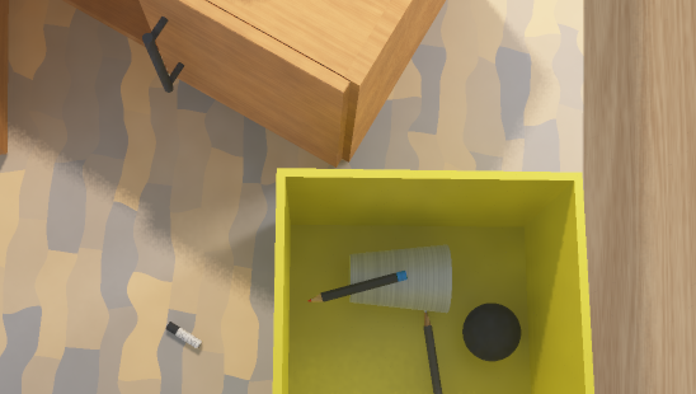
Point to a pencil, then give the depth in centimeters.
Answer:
(361, 286), 99.7 centimeters

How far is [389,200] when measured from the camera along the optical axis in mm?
969

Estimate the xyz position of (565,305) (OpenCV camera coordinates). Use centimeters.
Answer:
(22.1, 11.0, 91.1)

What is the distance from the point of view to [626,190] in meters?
1.788

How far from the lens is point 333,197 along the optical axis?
0.959 m

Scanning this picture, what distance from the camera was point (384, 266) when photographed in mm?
1011

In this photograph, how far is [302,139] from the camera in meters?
1.073

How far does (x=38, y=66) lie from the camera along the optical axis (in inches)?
44.41

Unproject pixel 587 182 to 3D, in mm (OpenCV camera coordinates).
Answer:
(474, -29, 1788)

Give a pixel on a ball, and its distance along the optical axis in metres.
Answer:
(492,332), 1.001 metres

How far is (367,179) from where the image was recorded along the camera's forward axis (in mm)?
889

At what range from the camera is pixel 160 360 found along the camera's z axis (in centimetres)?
104.8
